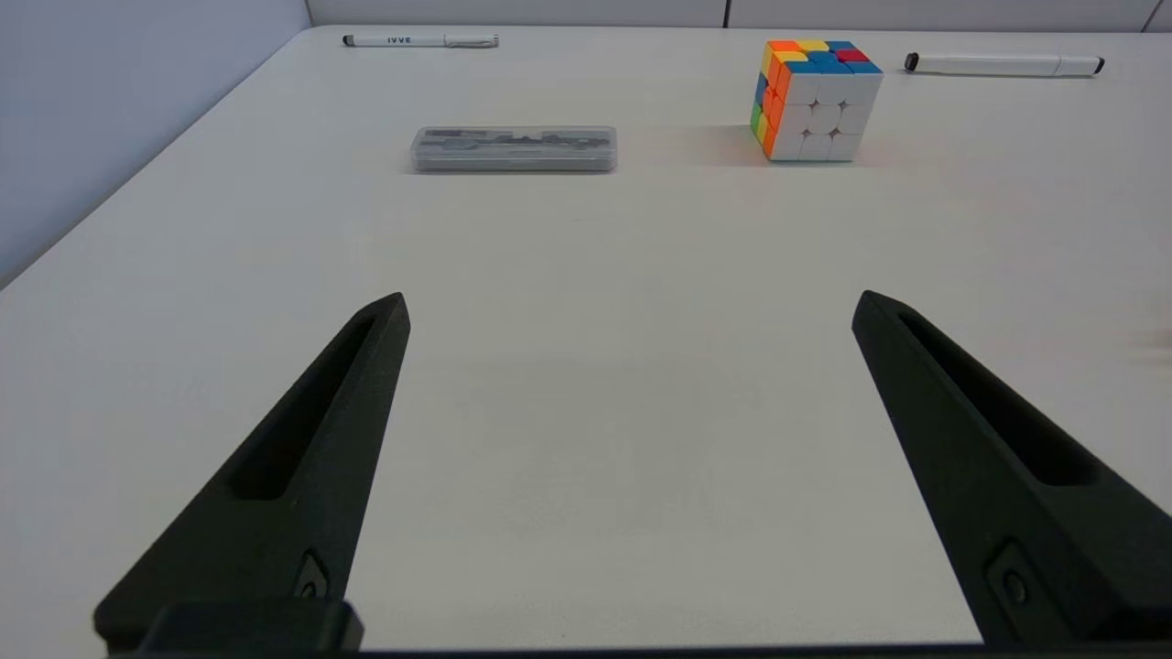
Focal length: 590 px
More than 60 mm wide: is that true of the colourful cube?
Yes.
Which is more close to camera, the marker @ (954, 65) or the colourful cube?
colourful cube
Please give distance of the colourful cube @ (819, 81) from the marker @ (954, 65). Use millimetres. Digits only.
240
